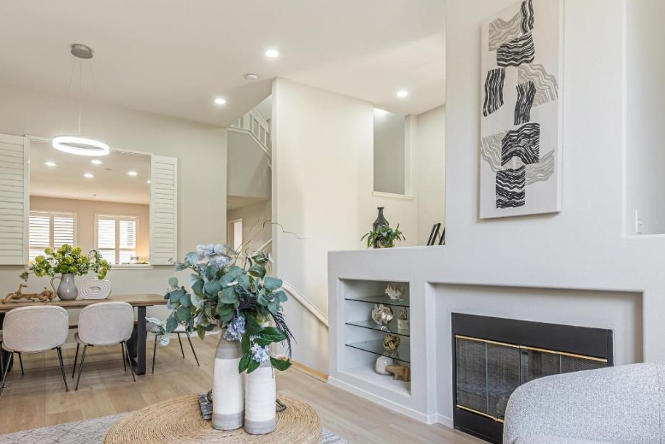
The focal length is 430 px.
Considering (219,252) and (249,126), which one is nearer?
(219,252)

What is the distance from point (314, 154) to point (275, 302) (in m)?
3.54

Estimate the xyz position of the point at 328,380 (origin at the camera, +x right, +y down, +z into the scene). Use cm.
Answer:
(-5, 143, 368)

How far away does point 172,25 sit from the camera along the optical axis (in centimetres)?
374

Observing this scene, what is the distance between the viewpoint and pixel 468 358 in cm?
260

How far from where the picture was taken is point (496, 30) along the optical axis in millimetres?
2561

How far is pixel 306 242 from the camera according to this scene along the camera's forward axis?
188 inches

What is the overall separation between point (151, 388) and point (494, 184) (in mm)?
3076

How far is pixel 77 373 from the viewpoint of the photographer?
3.82m

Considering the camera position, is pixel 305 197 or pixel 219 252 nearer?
pixel 219 252

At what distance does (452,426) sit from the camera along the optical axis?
2642 mm

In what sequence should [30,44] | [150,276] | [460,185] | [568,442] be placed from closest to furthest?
[568,442], [460,185], [30,44], [150,276]

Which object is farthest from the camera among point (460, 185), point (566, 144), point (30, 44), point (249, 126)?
point (249, 126)

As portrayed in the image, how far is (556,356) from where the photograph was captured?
2.21 meters

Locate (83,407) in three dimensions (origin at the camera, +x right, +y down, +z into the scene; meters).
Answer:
(-1.85, 1.38, 2.94)

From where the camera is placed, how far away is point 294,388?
3.51 meters

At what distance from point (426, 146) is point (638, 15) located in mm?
3628

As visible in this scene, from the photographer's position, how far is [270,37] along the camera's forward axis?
156 inches

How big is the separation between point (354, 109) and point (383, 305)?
283cm

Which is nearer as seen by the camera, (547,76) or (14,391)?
(547,76)

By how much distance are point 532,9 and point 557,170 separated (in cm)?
88

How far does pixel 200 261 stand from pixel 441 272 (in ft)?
5.53

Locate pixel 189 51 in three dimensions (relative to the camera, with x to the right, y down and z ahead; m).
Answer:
(-1.38, -1.60, 4.17)
